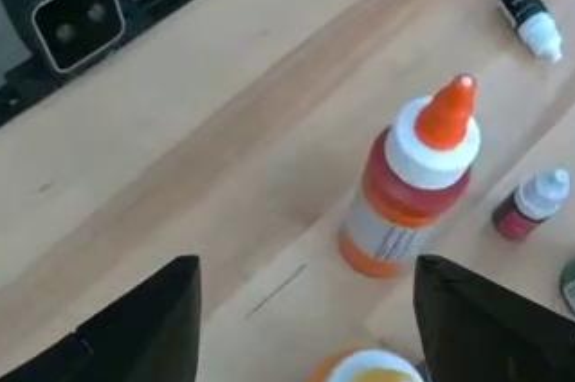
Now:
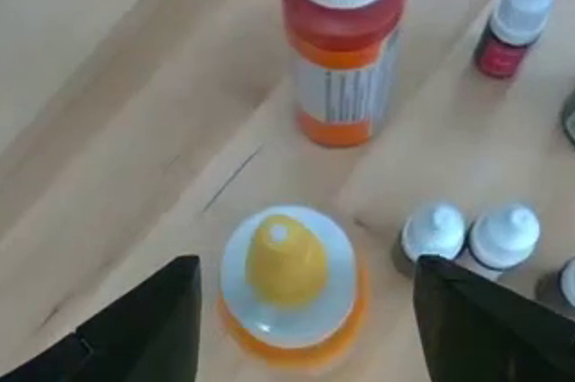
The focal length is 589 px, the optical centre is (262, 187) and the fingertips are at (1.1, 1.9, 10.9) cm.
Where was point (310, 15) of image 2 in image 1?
[391, 182]
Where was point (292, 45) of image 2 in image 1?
[365, 197]
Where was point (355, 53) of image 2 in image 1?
[419, 219]
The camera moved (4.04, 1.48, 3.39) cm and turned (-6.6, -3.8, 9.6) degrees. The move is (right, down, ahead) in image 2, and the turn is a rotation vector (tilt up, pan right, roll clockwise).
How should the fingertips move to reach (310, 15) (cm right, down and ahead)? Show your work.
Match in image 1: (391, 182)
Lens distortion: small
Corrected for the turn = (391, 182) rotated by (6.6, 3.8, -9.6) degrees = (425, 88)
Disparity in x = 425 - 310 = 115 px
Pixels from centre = 425 - 262 = 163 px
Depth = (focal length * move right - pixels from centre * move ahead) / disparity = (589 * 4.04 - 163 * 3.39) / 115 = (2379.56 - 552.57) / 115 = 1826.99 / 115 = 15.9 cm
Right of the camera = (x - centre x) * depth / focal length = (310 - 262) * 15.9 / 589 = 1.3 cm
Down from the camera = (y - centre y) * depth / focal length = (15 - 187) * 15.9 / 589 = -4.6 cm
Offset = (right, down, depth) - fingertips = (1.3, -4.6, 15.9) - (1.1, 1.9, 10.9) = (0.2, -6.5, 5.0) cm
Is that point where the fingertips would close? no
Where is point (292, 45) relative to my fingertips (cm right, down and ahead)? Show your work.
Match in image 1: (365, 197)
Lens distortion: small
Corrected for the turn = (365, 197) rotated by (6.6, 3.8, -9.6) degrees = (401, 108)
Disparity in x = 401 - 292 = 109 px
Pixels from centre = 401 - 262 = 139 px
Depth = (focal length * move right - pixels from centre * move ahead) / disparity = (589 * 4.04 - 139 * 3.39) / 109 = (2379.56 - 471.21) / 109 = 1908.35 / 109 = 17.5 cm
Right of the camera = (x - centre x) * depth / focal length = (292 - 262) * 17.5 / 589 = 0.9 cm
Down from the camera = (y - centre y) * depth / focal length = (45 - 187) * 17.5 / 589 = -4.2 cm
Offset = (right, down, depth) - fingertips = (0.9, -4.2, 17.5) - (1.1, 1.9, 10.9) = (-0.2, -6.1, 6.6) cm
Is that point where the fingertips would close? no
